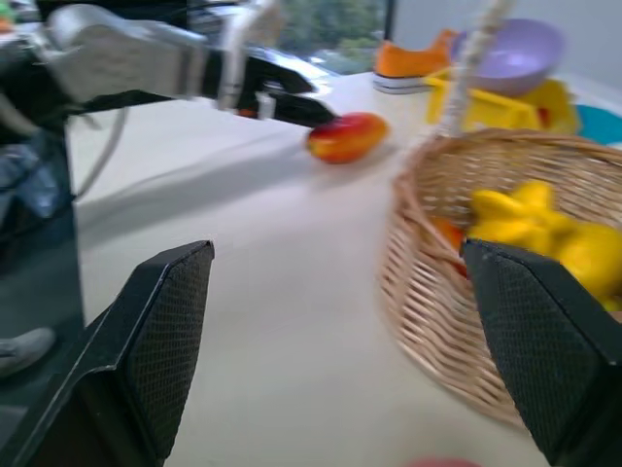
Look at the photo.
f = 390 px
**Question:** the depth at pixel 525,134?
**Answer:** Around 29.8 cm.

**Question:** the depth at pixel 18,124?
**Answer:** Around 29.3 cm.

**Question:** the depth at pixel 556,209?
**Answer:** Around 32.2 cm.

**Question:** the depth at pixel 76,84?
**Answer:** Around 29.7 cm.

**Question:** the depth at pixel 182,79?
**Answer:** Around 33.4 cm.

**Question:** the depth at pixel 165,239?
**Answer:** Around 35.4 cm.

